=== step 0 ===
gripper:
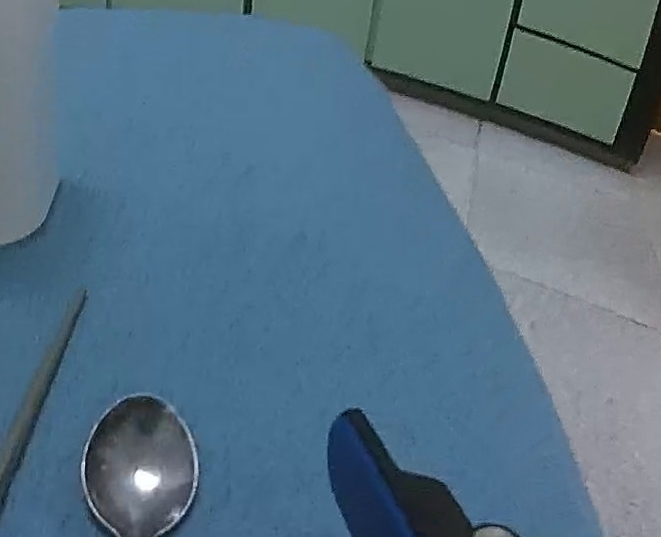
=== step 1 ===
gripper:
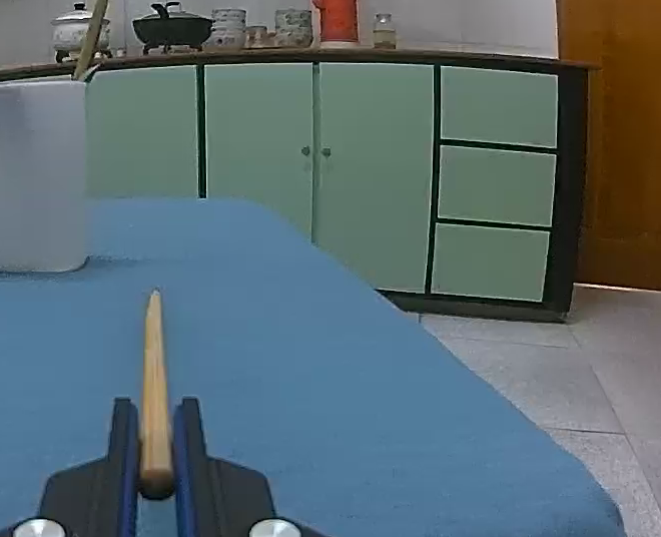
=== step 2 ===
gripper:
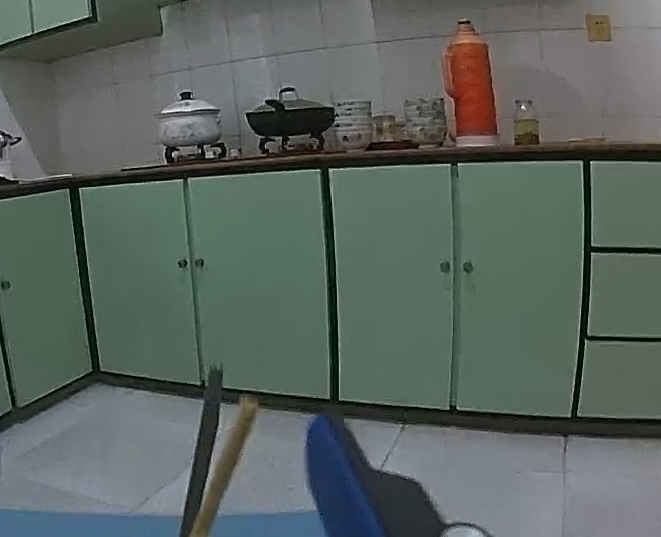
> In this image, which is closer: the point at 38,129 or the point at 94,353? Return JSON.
{"value": "point at 94,353"}
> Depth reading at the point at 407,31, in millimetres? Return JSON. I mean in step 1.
{"value_mm": 2206}
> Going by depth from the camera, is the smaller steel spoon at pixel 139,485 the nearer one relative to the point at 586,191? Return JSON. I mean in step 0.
{"value": true}
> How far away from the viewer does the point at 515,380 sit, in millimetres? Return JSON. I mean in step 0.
{"value_mm": 200}
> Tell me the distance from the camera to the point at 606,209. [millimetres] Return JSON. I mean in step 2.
{"value_mm": 1487}
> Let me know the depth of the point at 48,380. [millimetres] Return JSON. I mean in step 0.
{"value_mm": 157}
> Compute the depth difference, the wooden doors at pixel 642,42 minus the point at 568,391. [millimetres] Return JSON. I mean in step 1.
{"value_mm": 658}
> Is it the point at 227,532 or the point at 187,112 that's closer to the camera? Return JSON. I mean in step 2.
{"value": "point at 227,532"}
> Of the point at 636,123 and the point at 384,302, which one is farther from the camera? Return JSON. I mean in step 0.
{"value": "point at 636,123"}
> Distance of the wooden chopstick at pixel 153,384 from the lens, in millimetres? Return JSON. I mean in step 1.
{"value_mm": 143}
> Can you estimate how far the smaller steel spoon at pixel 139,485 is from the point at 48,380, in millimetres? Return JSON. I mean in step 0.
{"value_mm": 47}
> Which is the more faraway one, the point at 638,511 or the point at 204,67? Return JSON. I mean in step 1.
{"value": "point at 204,67"}
